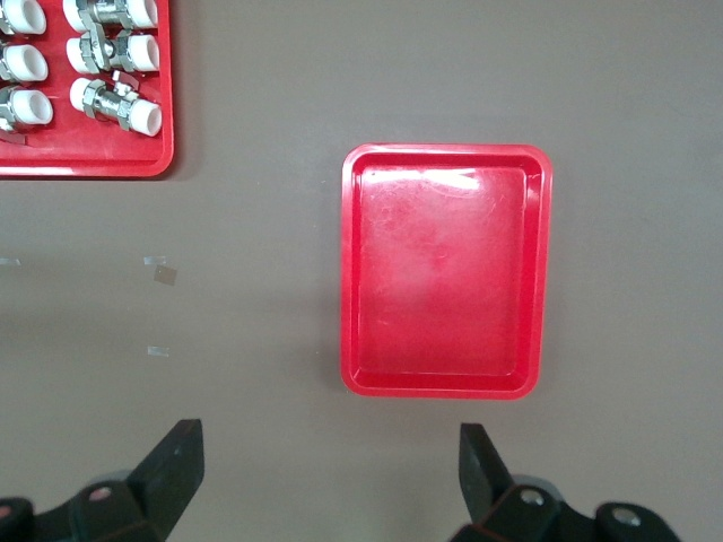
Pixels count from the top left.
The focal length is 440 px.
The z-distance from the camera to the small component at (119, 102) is 53.5 cm.
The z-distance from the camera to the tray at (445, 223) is 58.1 cm.
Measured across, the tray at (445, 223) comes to 25.9 cm.
